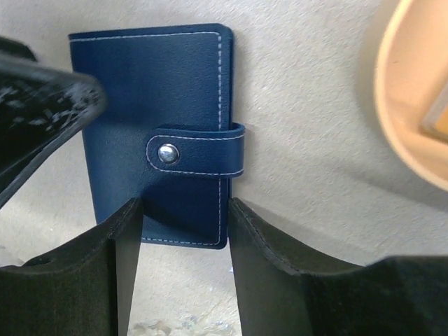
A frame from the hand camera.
> The snapped-shut card holder at [165, 92]: still ahead of the fingertips after they advance 11mm in the direction they face?
yes
> Is the snapped-shut card holder at [165, 92] on the gripper's line, within 20mm?
no
